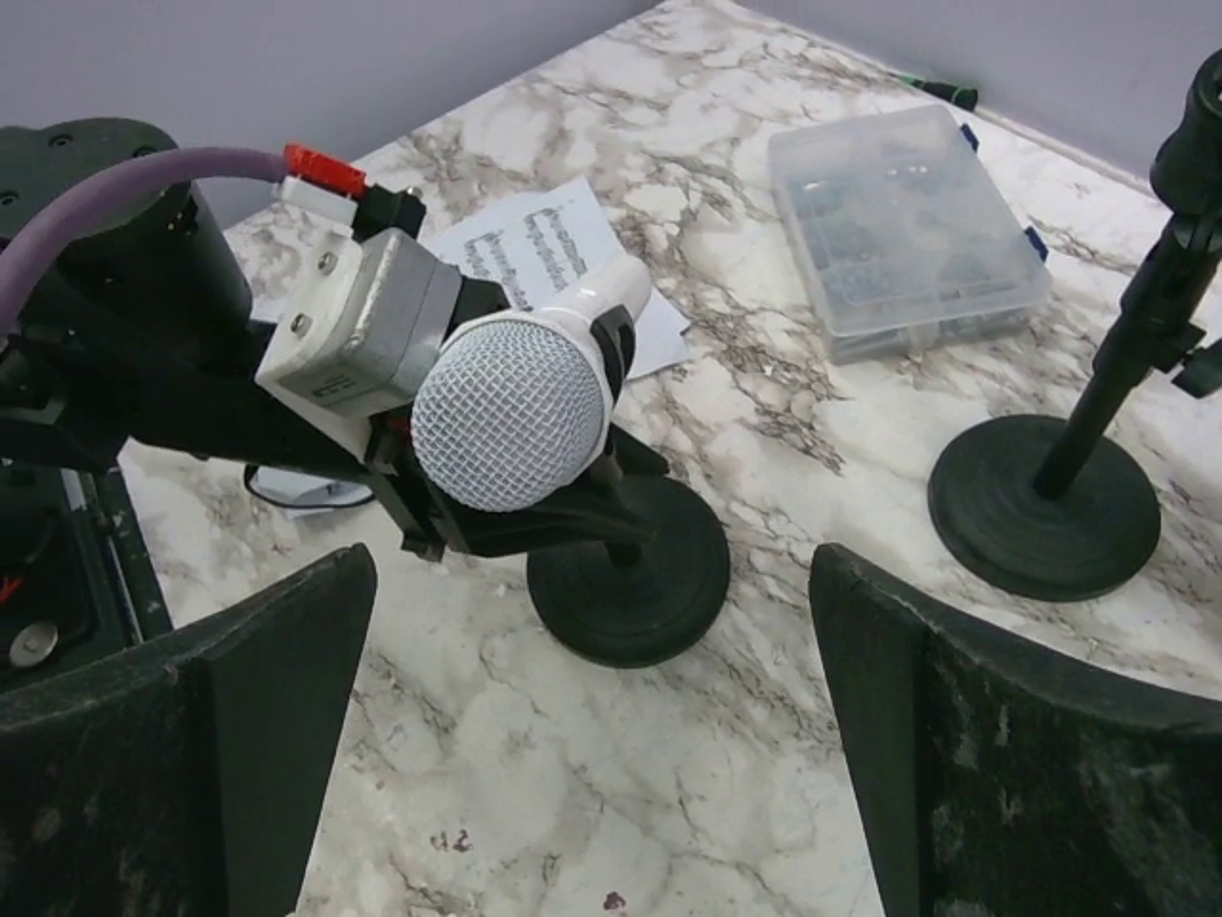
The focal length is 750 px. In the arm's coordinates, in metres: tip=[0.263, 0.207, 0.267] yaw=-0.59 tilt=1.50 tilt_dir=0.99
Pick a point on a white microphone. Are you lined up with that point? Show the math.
White microphone: pixel (510, 415)
Where the gripper would land if it went straight down: (681, 817)
Offset right in the image ~ -0.019 m
Offset up in the image ~ 0.041 m
Image right, in the arm's axes = (cos(yaw), sin(yaw)) = (cos(-0.59), sin(-0.59)) = (0.831, -0.556)
Image up, in the arm's axes = (-sin(yaw), cos(yaw)) = (0.556, 0.831)
Move = offset right * image right + offset up * image up = -0.019 * (0.831, -0.556) + 0.041 * (0.556, 0.831) = (0.007, 0.045) m
Target = tip + move = (0.263, 0.207) + (0.007, 0.045) = (0.270, 0.252) m
Length of the move = sqrt(0.007**2 + 0.045**2) = 0.046 m
Lined up (within 0.02 m)? 0.046 >= 0.02, so no
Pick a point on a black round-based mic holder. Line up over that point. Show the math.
Black round-based mic holder: pixel (625, 612)
Where the gripper would land if it went straight down: (681, 817)
Offset right in the image ~ -0.022 m
Offset up in the image ~ 0.098 m
Image right, in the arm's axes = (cos(yaw), sin(yaw)) = (cos(-0.59), sin(-0.59)) = (0.831, -0.556)
Image up, in the arm's axes = (-sin(yaw), cos(yaw)) = (0.556, 0.831)
Move = offset right * image right + offset up * image up = -0.022 * (0.831, -0.556) + 0.098 * (0.556, 0.831) = (0.036, 0.094) m
Target = tip + move = (0.263, 0.207) + (0.036, 0.094) = (0.299, 0.301) m
Length of the move = sqrt(0.036**2 + 0.094**2) = 0.101 m
Lined up already (within 0.02 m)? 0.101 >= 0.02, so no
